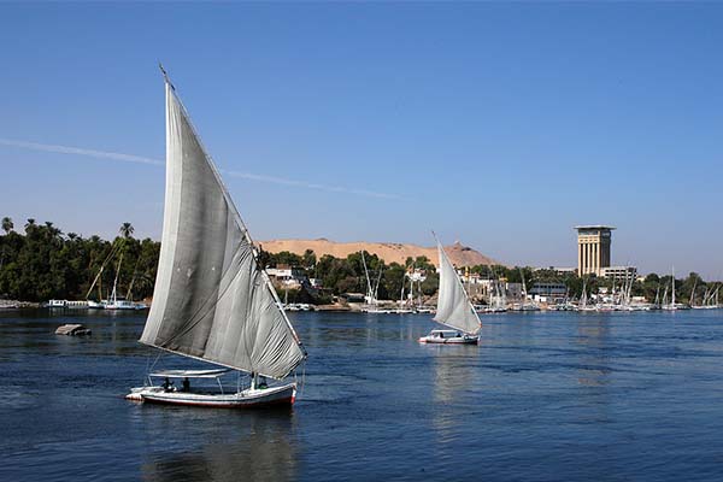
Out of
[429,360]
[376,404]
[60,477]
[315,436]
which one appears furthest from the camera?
[429,360]

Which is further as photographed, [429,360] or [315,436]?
[429,360]

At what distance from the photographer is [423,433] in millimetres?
36719

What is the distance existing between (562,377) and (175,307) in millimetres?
30486

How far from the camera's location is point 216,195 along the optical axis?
37156 millimetres

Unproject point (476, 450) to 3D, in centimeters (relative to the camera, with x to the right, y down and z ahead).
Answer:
(437, 794, 3353)

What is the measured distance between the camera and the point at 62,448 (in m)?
32.4

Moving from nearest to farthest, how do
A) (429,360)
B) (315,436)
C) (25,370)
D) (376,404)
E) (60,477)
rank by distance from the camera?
1. (60,477)
2. (315,436)
3. (376,404)
4. (25,370)
5. (429,360)

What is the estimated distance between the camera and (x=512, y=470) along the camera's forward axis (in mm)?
30422

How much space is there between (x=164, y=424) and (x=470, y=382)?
23.2 meters

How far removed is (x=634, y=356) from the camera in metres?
77.3

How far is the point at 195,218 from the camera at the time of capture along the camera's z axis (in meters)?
37.0

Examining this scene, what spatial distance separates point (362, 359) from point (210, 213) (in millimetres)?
34573

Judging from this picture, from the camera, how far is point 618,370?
2505 inches

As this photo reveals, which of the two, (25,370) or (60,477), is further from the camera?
(25,370)

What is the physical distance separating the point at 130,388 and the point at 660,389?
99.8 ft

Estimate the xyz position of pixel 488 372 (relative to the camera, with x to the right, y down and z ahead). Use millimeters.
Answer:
(8750, 9082, 60750)

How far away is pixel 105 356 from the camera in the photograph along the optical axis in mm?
68312

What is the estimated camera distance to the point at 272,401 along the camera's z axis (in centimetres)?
3988

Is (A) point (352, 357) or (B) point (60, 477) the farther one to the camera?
(A) point (352, 357)

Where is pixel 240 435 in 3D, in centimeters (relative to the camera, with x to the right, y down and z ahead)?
(-479, 770, 3494)

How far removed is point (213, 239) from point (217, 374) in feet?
24.1

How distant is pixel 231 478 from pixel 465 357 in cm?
4635
